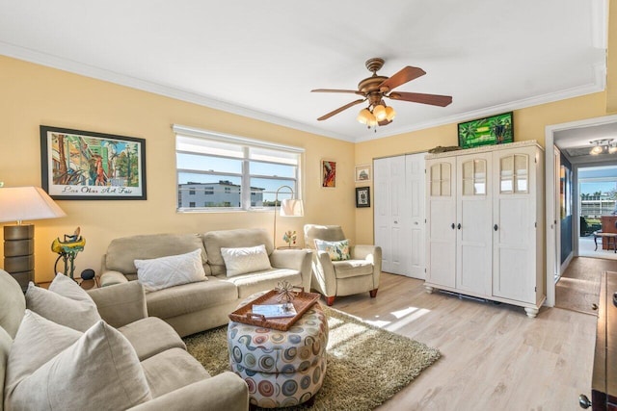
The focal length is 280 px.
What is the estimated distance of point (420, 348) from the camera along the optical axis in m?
2.33

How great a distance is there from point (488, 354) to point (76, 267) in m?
3.69

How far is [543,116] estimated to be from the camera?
3377 mm

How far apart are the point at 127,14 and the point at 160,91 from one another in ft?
4.04

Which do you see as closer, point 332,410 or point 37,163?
point 332,410

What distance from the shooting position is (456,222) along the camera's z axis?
3.63 meters

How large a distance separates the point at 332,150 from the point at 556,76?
2986 mm

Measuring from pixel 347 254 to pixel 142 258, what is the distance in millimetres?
2465

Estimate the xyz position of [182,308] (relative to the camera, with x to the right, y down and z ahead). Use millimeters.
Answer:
(-1073, 880, 2393)

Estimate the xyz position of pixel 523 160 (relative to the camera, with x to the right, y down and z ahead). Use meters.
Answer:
(2.42, -0.51, 3.15)

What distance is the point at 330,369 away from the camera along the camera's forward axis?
2074 mm

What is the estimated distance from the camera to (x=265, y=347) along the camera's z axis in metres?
1.60

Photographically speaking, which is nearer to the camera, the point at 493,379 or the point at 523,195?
the point at 493,379

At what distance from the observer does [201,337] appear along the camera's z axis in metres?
2.54

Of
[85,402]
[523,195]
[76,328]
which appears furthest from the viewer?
[523,195]

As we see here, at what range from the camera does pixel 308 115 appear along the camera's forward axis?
13.2ft

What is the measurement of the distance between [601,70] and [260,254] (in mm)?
3864

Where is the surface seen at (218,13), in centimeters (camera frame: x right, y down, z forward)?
(-62, -132, 192)

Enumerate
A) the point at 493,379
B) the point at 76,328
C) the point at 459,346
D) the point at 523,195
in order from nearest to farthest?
the point at 76,328
the point at 493,379
the point at 459,346
the point at 523,195

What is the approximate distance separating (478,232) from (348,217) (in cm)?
225

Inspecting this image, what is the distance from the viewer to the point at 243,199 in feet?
12.7

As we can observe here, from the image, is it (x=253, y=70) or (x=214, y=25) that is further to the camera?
(x=253, y=70)

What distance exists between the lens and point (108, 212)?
9.17 feet
